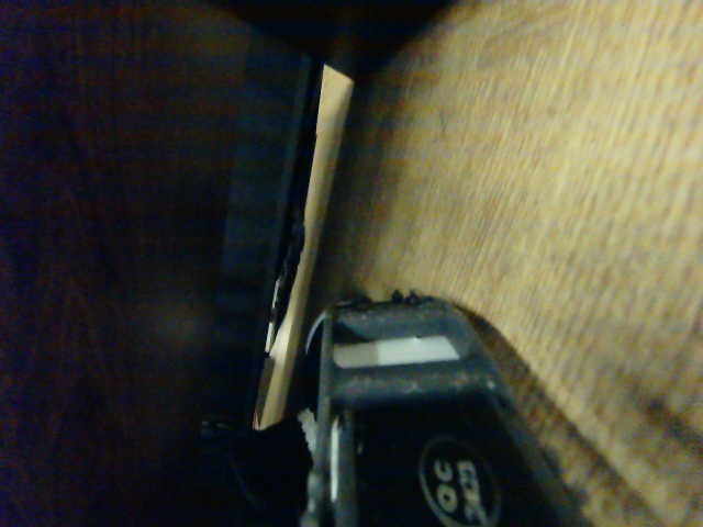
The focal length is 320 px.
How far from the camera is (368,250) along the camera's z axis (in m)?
0.17

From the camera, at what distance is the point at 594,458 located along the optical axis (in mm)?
48

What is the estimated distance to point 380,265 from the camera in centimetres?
14.6

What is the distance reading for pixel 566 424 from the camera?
0.176ft

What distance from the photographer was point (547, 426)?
57 millimetres

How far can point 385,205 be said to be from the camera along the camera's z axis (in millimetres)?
154

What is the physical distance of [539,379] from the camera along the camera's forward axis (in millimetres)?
60
